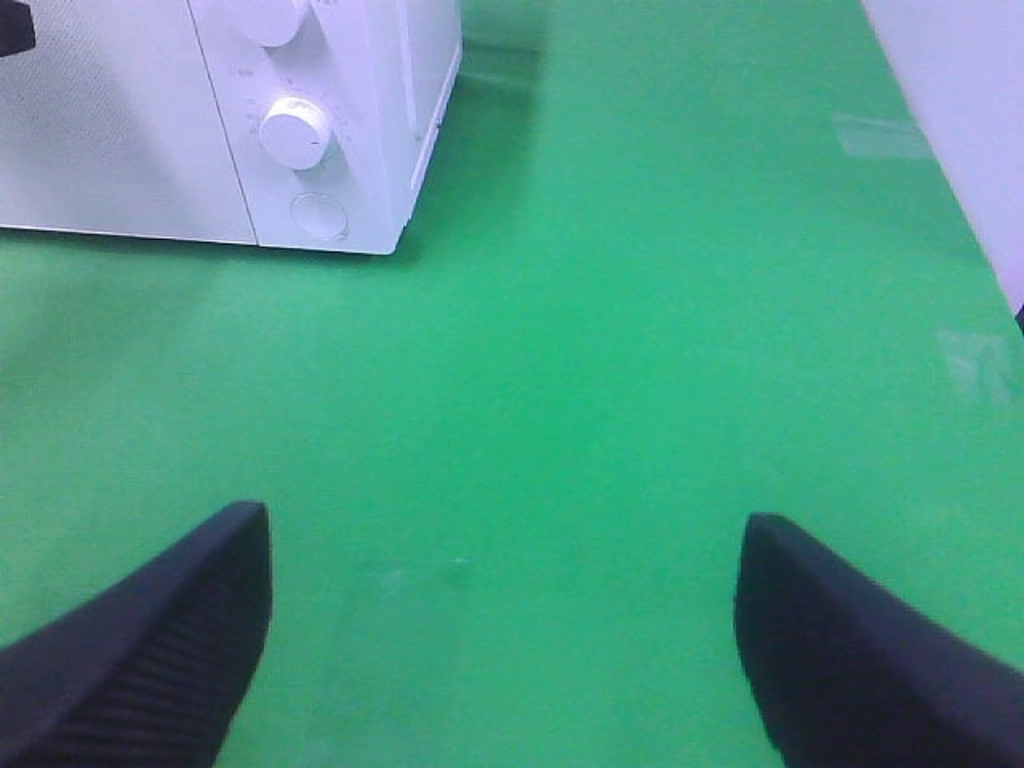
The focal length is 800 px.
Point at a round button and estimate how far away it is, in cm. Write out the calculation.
Position in the image: (296, 132)
Edge pixels: (280, 163), (310, 103)
Apparent size = sqrt((310 - 280)**2 + (163 - 103)**2) = 67 px
True size ~ 3.8 cm
Distance from the camera = focal length * true size / apparent size = 800 * 3.8 / 67 = 45.4 cm
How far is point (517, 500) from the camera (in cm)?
41.2
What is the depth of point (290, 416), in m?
0.447
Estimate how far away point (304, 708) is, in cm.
34.2
